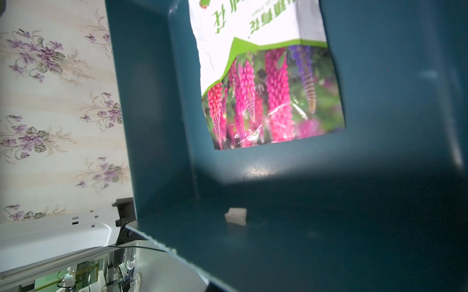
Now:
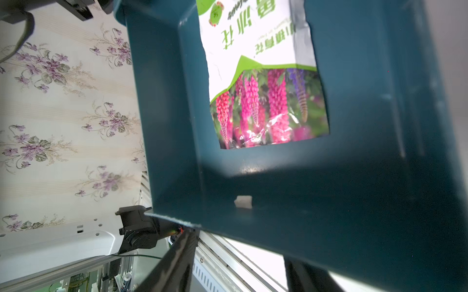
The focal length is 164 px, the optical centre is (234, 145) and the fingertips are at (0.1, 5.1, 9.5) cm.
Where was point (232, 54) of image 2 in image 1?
[224, 37]
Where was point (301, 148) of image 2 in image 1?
[309, 148]
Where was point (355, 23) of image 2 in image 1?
out of view
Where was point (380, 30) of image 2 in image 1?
out of view
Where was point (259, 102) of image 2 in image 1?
[255, 92]
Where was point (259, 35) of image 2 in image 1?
[255, 9]
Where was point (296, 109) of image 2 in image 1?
[301, 98]
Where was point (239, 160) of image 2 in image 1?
[235, 163]
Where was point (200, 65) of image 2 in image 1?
[192, 55]
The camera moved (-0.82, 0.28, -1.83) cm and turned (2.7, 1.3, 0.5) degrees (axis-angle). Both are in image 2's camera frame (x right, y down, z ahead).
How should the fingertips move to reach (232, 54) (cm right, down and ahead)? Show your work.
Match in image 1: (224, 37)
Lens distortion: small
Without the rotation = (224, 37) rotated by (-2.7, -1.3, -0.5) degrees = (220, 48)
Parallax in x = 220 - 232 = -12 px
Pixels from centre = 220 - 234 = -14 px
Depth = (focal length × move right - pixels from centre × move ahead) / parallax = (164 × (-0.82) - (-14) × (-1.83)) / (-12) = (-134.48 - 25.62) / (-12) = -160.1 / (-12) = 13.3 cm
Right of the camera ≈ -0.2 cm
Down from the camera ≈ -6.9 cm
From the fingertips = (right, down, depth) - fingertips = (-0.2, -6.9, 13.3) - (0.1, 5.1, 9.5) = (-0.3, -12.0, 3.8) cm
If I closed now, would that point be between the fingertips? no
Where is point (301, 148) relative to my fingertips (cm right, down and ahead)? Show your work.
Match in image 1: (309, 148)
Lens distortion: small
Without the rotation = (309, 148) rotated by (-2.7, -1.3, -0.5) degrees = (305, 155)
Parallax in y = 155 - 148 = 7 px, too small to triangulate
Depth by eye ≈ 11.8 cm
Right of the camera = (x - centre x) × depth / focal length = (301 - 234) × 11.8 / 164 = 4.8 cm
Down from the camera = (y - centre y) × depth / focal length = (148 - 145) × 11.8 / 164 = 0.2 cm
From the fingertips = (right, down, depth) - fingertips = (4.8, 0.2, 11.8) - (0.1, 5.1, 9.5) = (4.7, -4.9, 2.3) cm
If I closed now, would that point be between the fingertips? no
